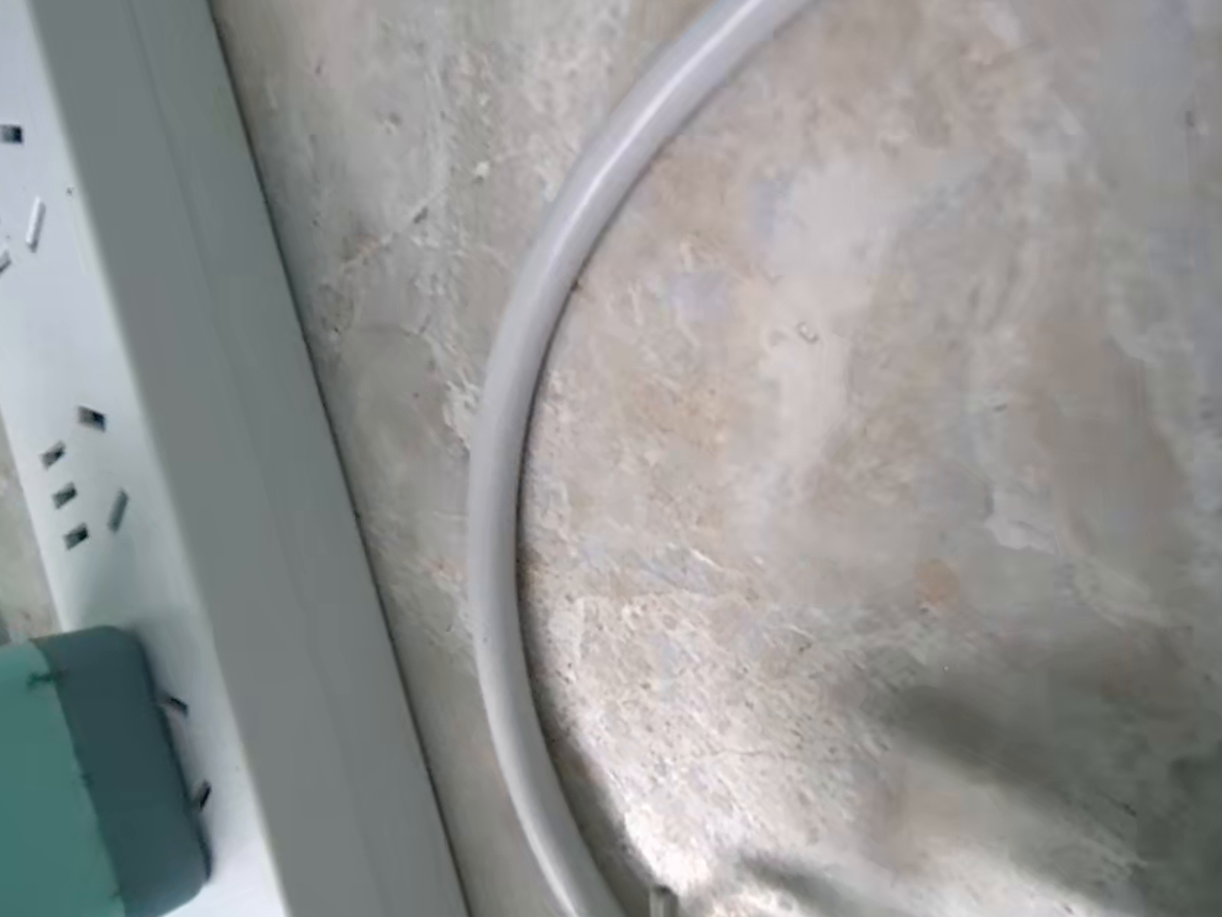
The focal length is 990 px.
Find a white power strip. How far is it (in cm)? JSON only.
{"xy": [82, 125], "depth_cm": 14.3}
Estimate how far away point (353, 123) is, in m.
0.15
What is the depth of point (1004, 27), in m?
0.10
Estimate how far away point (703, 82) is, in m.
0.12
